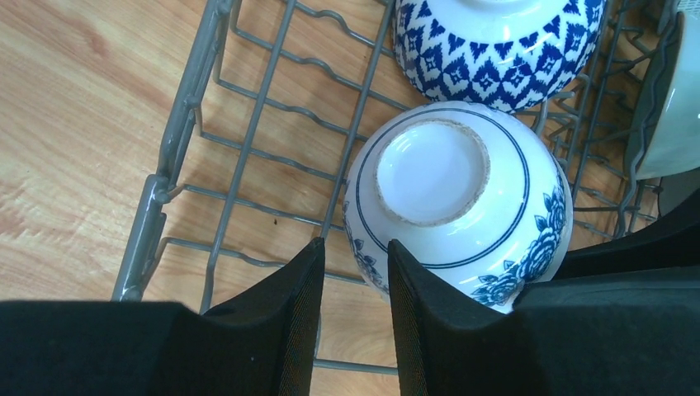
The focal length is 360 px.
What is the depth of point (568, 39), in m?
0.166
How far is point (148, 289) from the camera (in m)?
0.188
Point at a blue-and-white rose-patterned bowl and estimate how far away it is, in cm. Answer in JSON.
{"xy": [458, 190], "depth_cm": 14.8}
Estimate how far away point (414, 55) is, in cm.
19.5
